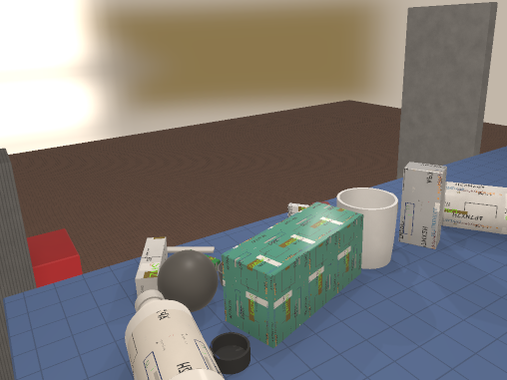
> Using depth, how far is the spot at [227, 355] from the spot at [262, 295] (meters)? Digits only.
0.07
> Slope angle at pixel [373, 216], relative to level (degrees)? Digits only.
89
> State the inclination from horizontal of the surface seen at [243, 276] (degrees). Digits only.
90
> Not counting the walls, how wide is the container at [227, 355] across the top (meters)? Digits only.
0.03
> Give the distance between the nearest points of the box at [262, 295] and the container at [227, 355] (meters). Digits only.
0.02
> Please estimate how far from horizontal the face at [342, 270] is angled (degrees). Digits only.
90
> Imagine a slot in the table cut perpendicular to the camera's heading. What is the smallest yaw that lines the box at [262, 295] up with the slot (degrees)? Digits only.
49
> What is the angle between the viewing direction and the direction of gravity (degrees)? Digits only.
69
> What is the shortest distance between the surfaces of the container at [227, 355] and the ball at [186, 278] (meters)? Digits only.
0.05
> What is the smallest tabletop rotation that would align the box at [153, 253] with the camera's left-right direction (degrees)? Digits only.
84
